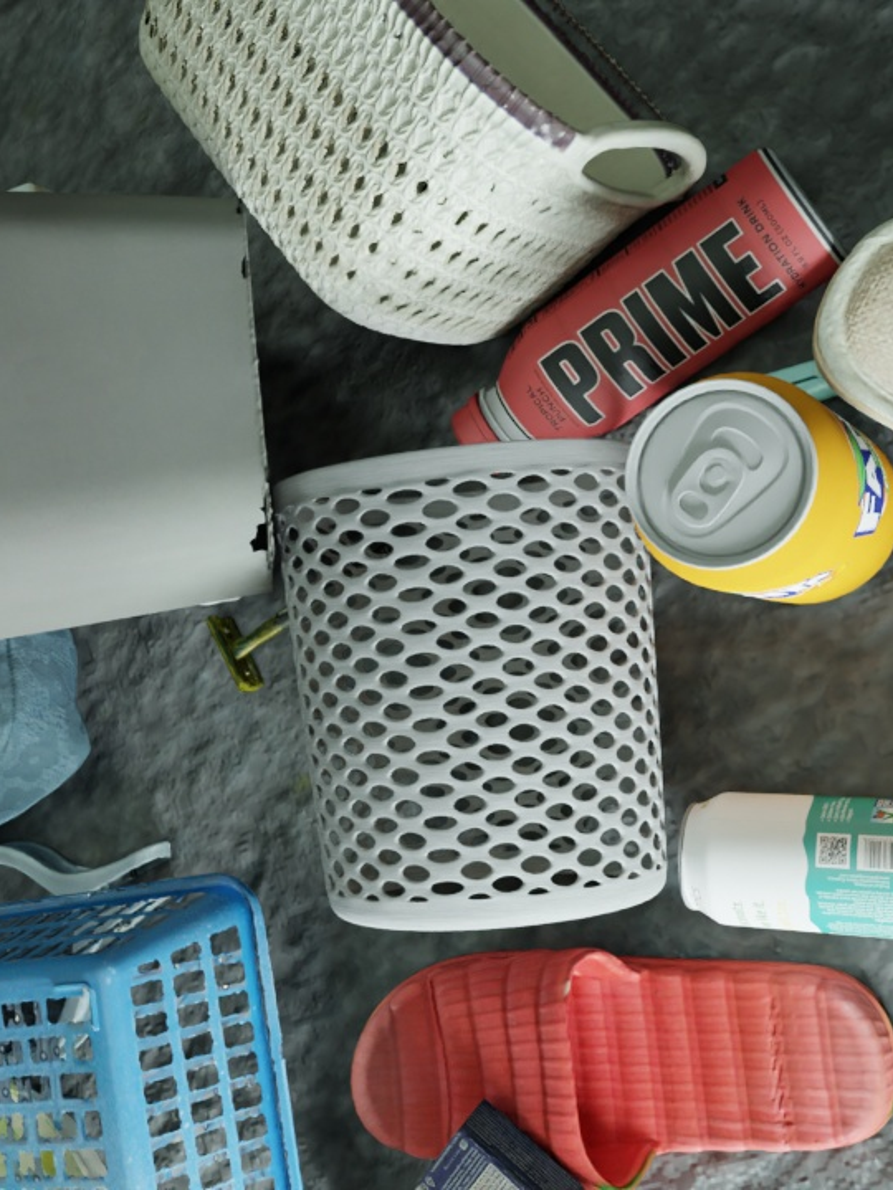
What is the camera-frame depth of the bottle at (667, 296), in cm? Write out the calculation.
Edges: (466, 444), (806, 201)
Physical size across the line of sight ~ 18.2 cm
Size in the image = sqrt((806 - 466)**2 + (444 - 201)**2) = 418 px
Focal length ~ 1520 px
Depth = focal length * physical size / size in the image = 1520 * 18.2 / 418 = 66.2 cm
